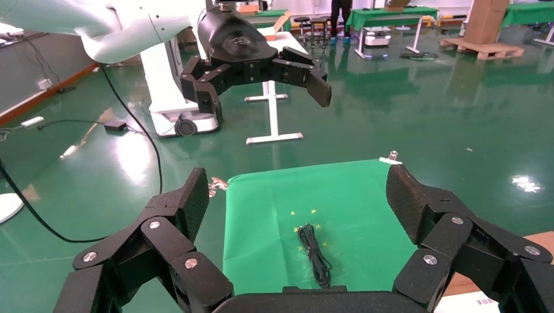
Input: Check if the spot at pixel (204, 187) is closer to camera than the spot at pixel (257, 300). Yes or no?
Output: no
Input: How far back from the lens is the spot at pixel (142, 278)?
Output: roughly 10 cm
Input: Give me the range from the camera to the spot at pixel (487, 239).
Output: roughly 9 cm
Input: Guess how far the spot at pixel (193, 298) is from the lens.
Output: roughly 7 cm
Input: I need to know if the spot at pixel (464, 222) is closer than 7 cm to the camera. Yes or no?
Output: no
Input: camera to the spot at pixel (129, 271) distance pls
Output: roughly 9 cm
